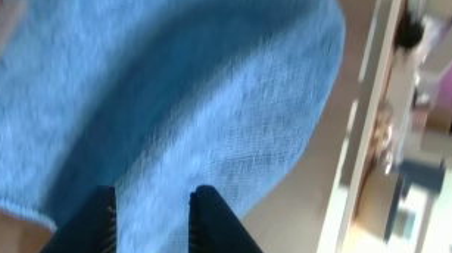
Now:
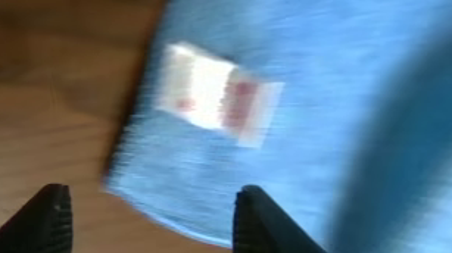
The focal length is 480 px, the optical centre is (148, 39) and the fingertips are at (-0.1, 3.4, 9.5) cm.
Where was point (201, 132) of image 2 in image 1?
out of view
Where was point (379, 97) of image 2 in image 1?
[116, 51]
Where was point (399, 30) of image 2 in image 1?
out of view
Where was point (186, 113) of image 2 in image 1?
out of view
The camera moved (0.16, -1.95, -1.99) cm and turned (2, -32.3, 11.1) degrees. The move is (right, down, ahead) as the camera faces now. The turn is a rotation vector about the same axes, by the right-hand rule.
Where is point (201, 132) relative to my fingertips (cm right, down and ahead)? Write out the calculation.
In image 1: out of view, so can't triangulate
Depth by eye ≈ 15.5 cm
Right of the camera = (x - centre x) · depth / focal length = (201 - 148) · 15.5 / 480 = 1.7 cm
Down from the camera = (y - centre y) · depth / focal length = (132 - 39) · 15.5 / 480 = 3.0 cm
Offset = (right, down, depth) - fingertips = (1.7, 3.0, 15.5) - (-0.1, 3.4, 9.5) = (1.8, -0.4, 6.0) cm
Would closing now pinch that exact spot? no
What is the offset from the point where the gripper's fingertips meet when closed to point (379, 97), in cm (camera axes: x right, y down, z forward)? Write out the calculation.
In image 1: (116, 51)
Lens distortion: small
Corrected for the turn = (116, 51) rotated by (-2, 32.3, -11.1) degrees = (412, 48)
Shift in y = 48 - 97 = -49 px
Pixels from centre = 48 - 39 = 9 px
Depth = (focal length · move down - pixels from centre · move ahead) / shift = (480 · (-1.95) - 9 · (-1.99)) / (-49) = (-936 - (-17.91)) / (-49) = -918.09 / (-49) = 18.7 cm
Right of the camera = (x - centre x) · depth / focal length = (379 - 148) · 18.7 / 480 = 9.0 cm
Down from the camera = (y - centre y) · depth / focal length = (97 - 39) · 18.7 / 480 = 2.3 cm
Offset = (right, down, depth) - fingertips = (9.0, 2.3, 18.7) - (-0.1, 3.4, 9.5) = (9.1, -1.1, 9.2) cm
Would closing now pinch that exact spot? no
